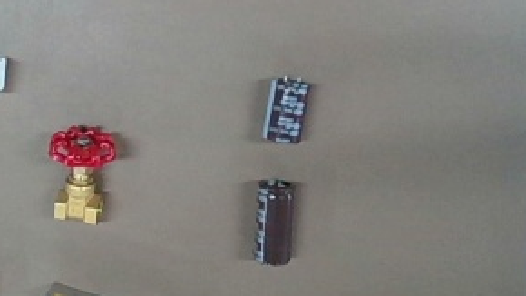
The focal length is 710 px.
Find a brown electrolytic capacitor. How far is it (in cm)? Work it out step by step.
Position in the image: (276, 193)
Edges: (274, 178), (274, 264)
Apparent size = 264 - 178 = 86 px
Physical size: about 6.5 cm
Distance = focal length * physical size / apparent size = 710 * 6.5 / 86 = 53.7 cm
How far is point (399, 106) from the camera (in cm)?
55.2
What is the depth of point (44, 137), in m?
0.57
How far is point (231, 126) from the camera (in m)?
0.56
